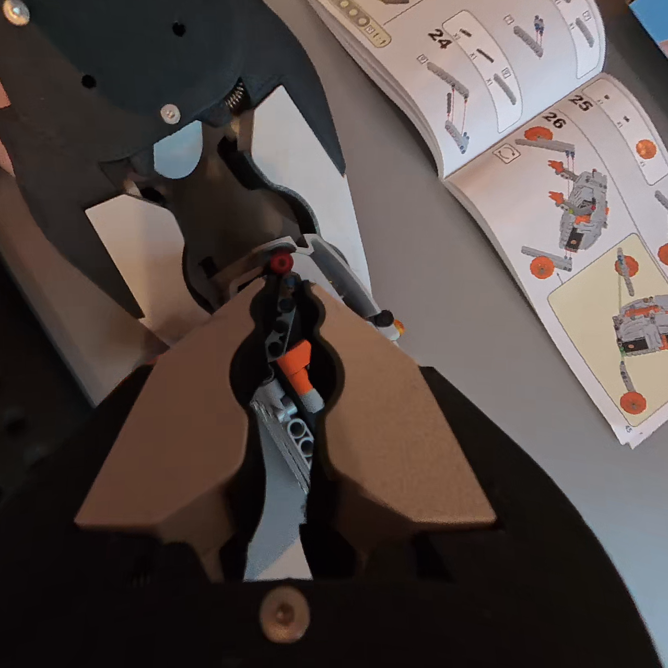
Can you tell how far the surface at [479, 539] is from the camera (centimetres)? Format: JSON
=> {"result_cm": 6.6}
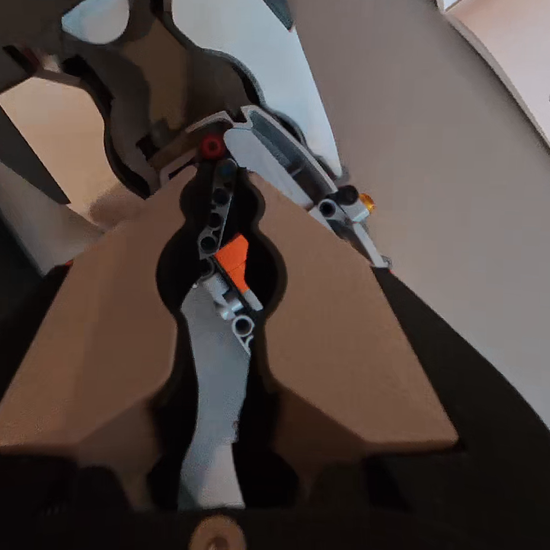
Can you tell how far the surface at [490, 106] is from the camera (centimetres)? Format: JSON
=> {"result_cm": 21.8}
